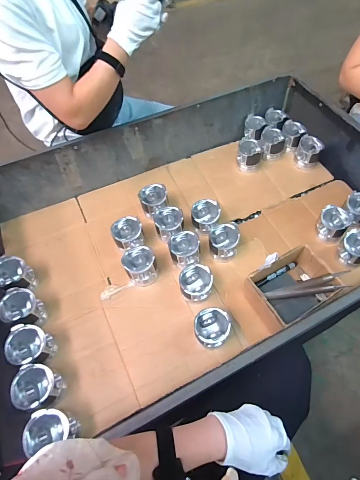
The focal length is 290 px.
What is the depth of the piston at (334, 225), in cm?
84.3
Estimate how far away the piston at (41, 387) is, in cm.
60.7
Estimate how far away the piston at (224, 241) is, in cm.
80.7
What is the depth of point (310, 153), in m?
0.95
